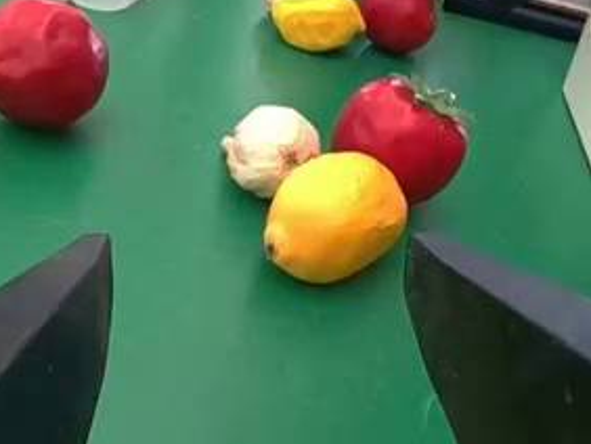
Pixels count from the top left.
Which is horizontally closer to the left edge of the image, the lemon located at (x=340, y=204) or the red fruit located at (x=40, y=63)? The red fruit
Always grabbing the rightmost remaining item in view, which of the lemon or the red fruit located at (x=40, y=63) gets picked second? The red fruit
